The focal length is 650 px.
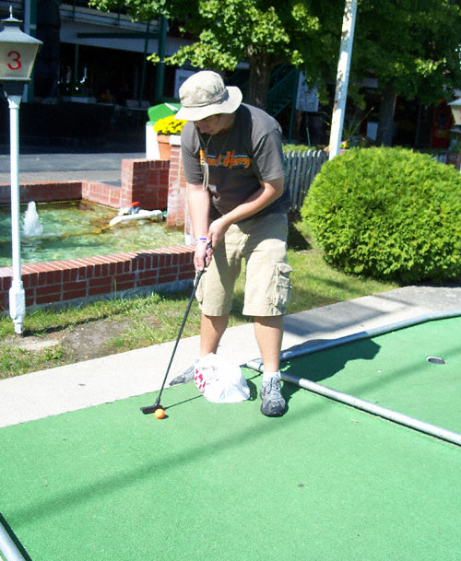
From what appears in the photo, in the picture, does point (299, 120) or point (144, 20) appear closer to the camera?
point (144, 20)

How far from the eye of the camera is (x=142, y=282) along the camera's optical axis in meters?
5.10

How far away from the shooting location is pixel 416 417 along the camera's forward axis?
353 cm

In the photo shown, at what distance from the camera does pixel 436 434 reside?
3207mm

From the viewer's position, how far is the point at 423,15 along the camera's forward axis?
40.7ft

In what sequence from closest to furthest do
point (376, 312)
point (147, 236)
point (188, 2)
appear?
point (376, 312)
point (147, 236)
point (188, 2)

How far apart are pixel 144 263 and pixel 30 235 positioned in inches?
98.9

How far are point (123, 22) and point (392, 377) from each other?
21172 millimetres

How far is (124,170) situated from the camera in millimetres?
8414

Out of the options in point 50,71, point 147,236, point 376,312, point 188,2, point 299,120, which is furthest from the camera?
point 299,120

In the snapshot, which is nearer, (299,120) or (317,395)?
(317,395)

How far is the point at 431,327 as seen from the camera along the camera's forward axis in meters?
5.14

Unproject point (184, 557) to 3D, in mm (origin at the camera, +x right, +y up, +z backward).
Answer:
(-159, -965, -2270)

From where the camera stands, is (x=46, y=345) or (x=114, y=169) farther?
(x=114, y=169)

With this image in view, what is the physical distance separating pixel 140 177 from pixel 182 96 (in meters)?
5.53

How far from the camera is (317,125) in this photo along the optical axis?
25.5 metres

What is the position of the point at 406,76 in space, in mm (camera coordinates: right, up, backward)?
(4214, 4888, -15656)

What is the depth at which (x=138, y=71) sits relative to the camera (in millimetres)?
25922

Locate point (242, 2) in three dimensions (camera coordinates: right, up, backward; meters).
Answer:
(0.19, 4.15, -9.73)

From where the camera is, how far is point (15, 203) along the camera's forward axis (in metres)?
4.15

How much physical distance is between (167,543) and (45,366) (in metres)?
1.82

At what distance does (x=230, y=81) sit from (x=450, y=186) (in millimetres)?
18779

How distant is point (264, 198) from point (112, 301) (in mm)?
2035
